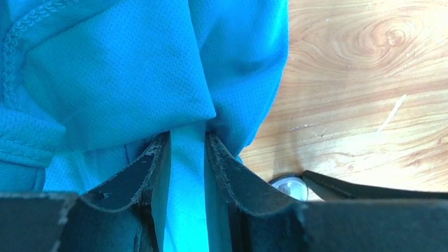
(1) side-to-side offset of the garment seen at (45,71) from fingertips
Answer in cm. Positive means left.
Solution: 5
